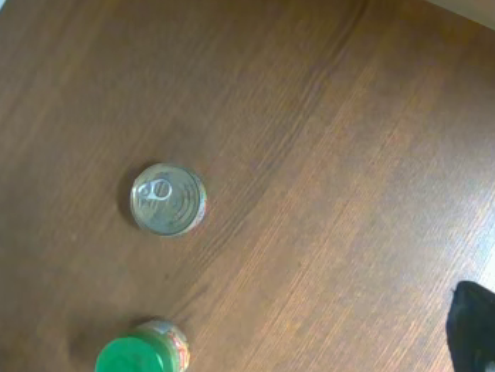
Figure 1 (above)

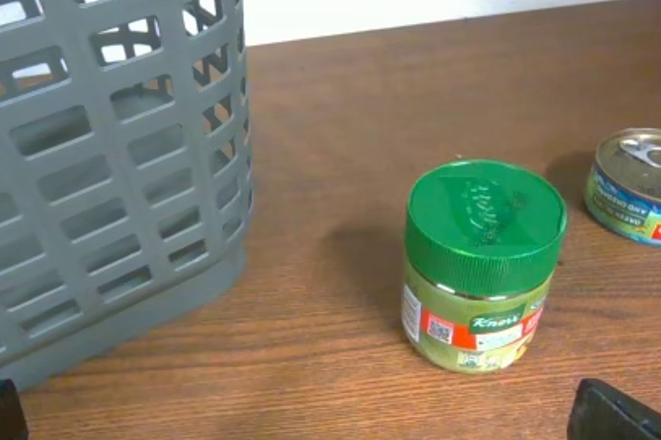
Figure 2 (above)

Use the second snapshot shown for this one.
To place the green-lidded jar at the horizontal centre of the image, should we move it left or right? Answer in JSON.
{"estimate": "left"}
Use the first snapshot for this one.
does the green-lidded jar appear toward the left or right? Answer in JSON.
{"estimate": "left"}
